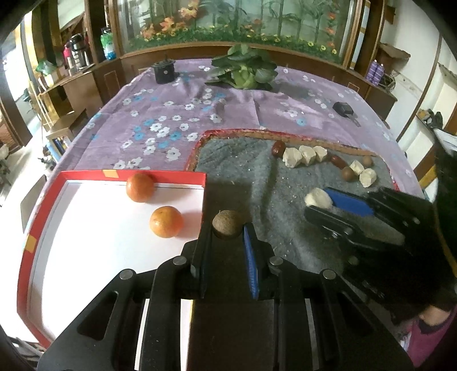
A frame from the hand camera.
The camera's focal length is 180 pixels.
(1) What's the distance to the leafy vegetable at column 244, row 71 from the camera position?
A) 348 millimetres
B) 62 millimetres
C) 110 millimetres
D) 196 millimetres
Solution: A) 348 millimetres
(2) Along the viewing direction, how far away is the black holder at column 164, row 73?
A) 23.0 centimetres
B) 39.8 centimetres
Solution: B) 39.8 centimetres
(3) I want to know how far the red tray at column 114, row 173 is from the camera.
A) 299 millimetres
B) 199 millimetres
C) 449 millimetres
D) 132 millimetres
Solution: B) 199 millimetres
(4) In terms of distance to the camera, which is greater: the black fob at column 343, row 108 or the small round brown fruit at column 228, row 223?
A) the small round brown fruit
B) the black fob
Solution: B) the black fob
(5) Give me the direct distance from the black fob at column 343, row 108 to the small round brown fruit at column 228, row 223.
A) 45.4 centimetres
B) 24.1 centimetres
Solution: A) 45.4 centimetres
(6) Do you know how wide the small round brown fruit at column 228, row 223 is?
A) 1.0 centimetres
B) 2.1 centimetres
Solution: B) 2.1 centimetres
